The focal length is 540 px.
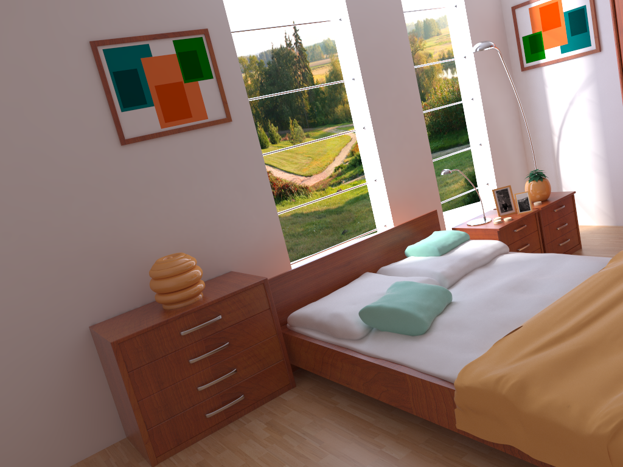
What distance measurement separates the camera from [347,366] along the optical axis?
249cm

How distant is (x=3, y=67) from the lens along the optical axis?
2.43m

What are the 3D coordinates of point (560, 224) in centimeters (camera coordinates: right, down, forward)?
(174, -7, 377)

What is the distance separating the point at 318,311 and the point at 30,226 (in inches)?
56.7

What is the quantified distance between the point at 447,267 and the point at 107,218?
1809 mm

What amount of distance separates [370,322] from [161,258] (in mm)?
1080

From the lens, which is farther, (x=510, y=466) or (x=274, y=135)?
(x=274, y=135)

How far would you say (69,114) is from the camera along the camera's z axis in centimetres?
259

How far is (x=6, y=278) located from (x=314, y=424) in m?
1.55

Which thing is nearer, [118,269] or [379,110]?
[118,269]

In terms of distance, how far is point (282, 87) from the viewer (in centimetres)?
561

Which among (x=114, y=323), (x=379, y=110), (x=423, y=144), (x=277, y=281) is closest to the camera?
(x=114, y=323)

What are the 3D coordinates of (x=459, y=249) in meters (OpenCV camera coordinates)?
(0.89, 0.09, 3.23)

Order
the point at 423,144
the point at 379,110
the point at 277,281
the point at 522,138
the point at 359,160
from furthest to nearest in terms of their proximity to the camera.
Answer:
the point at 359,160 > the point at 522,138 > the point at 423,144 > the point at 379,110 > the point at 277,281

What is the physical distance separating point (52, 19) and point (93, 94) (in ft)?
1.23

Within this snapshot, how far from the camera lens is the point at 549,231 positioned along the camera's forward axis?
145 inches

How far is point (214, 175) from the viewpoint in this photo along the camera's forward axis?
119 inches

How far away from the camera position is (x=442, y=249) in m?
3.19

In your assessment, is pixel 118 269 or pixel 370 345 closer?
pixel 370 345

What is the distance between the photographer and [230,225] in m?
3.09

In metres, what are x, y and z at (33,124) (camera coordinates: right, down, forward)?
(-1.29, -0.51, 2.51)

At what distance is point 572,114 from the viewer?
13.9 ft

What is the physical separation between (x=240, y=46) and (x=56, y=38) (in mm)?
3009
